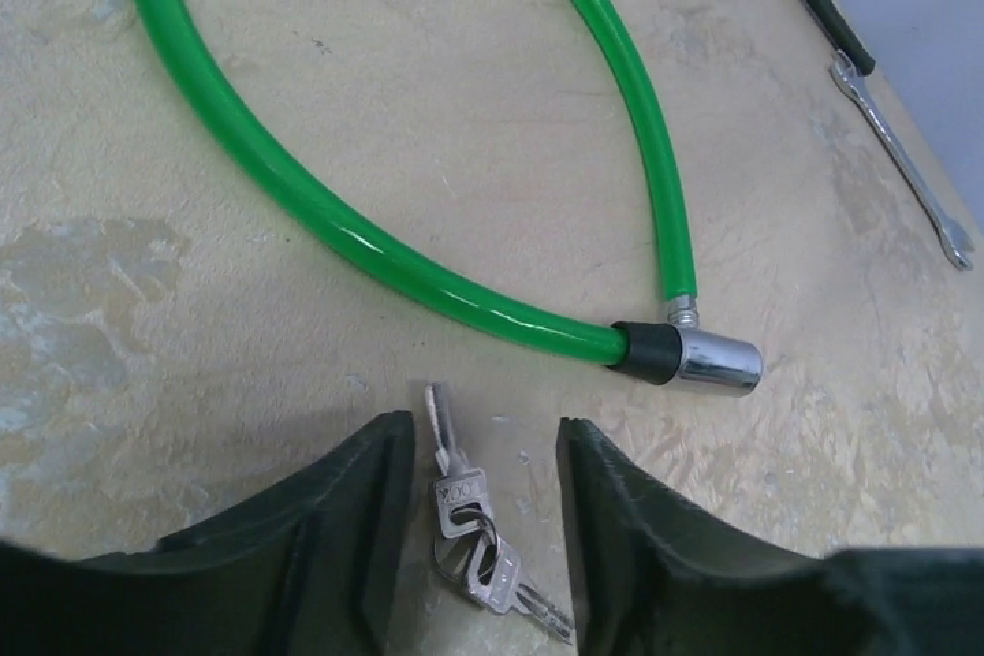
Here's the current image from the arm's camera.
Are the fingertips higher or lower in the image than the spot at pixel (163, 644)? The fingertips are higher in the image.
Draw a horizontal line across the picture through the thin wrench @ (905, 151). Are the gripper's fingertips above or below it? The gripper's fingertips appear below the thin wrench @ (905, 151) in the picture.
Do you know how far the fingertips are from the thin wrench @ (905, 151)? My estimate: 40.6cm.
